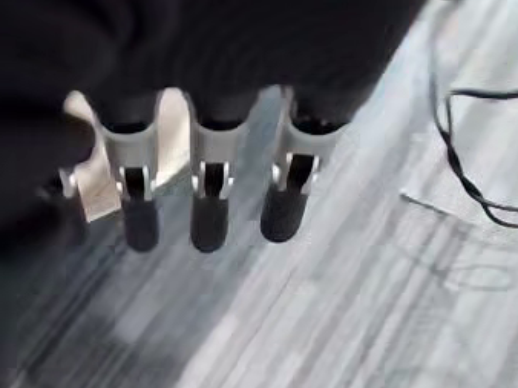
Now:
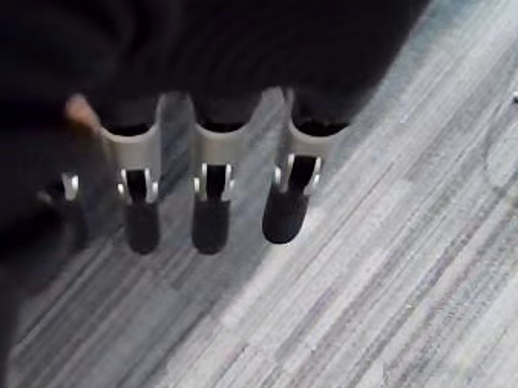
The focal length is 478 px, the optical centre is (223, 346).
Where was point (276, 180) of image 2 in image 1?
on the gripper
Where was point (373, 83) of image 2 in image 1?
on the gripper
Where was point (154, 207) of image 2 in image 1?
on the gripper
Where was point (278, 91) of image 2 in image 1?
on the gripper
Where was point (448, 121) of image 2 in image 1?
on the gripper
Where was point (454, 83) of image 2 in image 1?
on the gripper
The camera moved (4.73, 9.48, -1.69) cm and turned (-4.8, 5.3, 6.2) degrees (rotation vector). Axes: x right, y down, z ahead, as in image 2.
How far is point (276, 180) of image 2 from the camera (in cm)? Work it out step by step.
Match in image 1: it moves with the camera, so can't triangulate
Depth ≈ 16.2 cm
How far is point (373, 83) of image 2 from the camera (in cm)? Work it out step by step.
Match in image 1: it moves with the camera, so can't triangulate
Depth ≈ 5.5 cm
